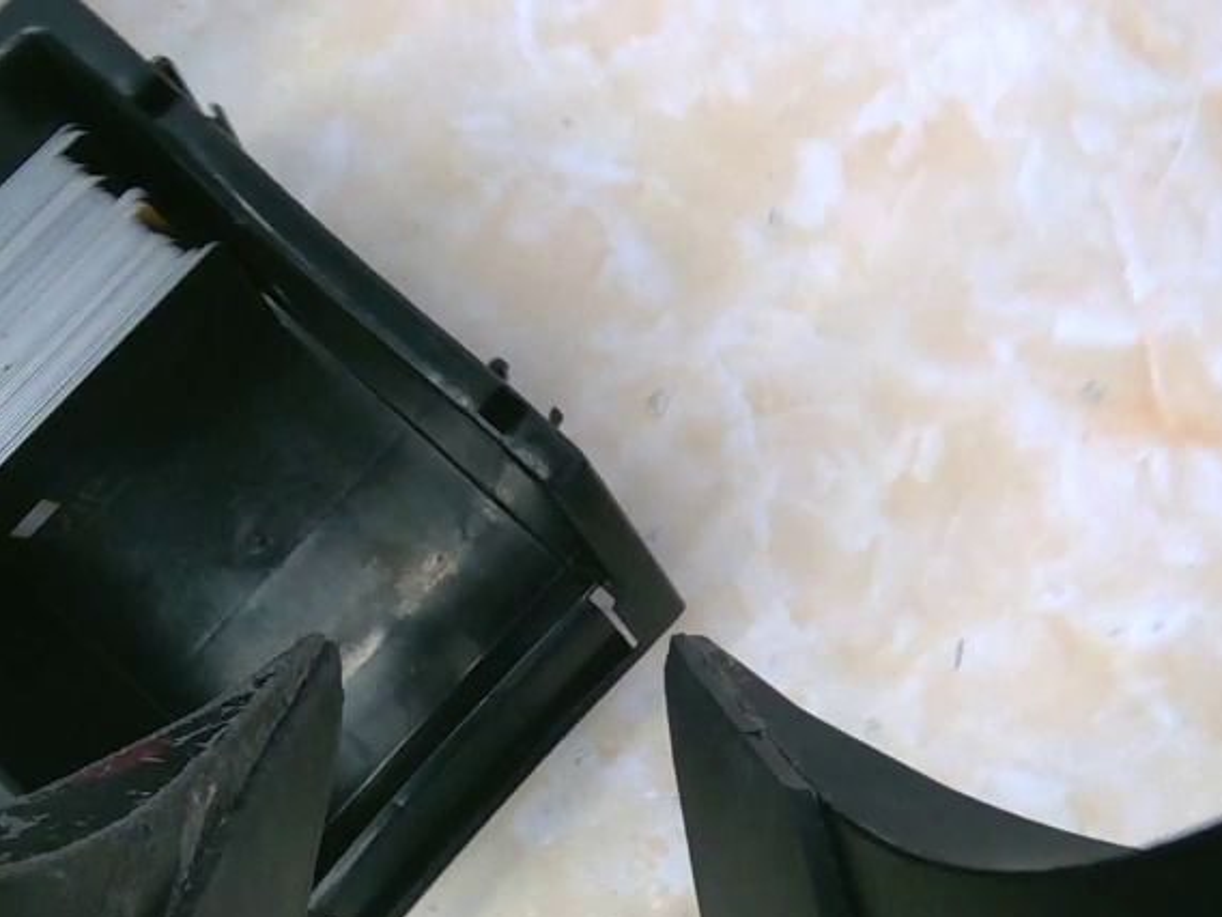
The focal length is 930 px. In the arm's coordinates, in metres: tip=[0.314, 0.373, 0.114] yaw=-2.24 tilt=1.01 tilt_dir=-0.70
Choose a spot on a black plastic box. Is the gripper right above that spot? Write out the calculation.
Black plastic box: pixel (300, 472)
Going straight down, the gripper lands at: (498, 651)
Error right in the image ≈ -0.052 m
Error up in the image ≈ 0.046 m
Image right, in the arm's axes = (cos(yaw), sin(yaw)) = (cos(-2.24), sin(-2.24)) = (-0.620, -0.784)
Image up, in the arm's axes = (-sin(yaw), cos(yaw)) = (0.784, -0.620)
Move = error right * image right + error up * image up = -0.052 * (-0.620, -0.784) + 0.046 * (0.784, -0.620) = (0.068, 0.012) m
Goal = tip + move = (0.314, 0.373) + (0.068, 0.012) = (0.382, 0.385) m
Distance to move = sqrt(0.068^2 + 0.012^2) = 0.069 m
Lined up (within 0.02 m)? 0.069 >= 0.02, so no
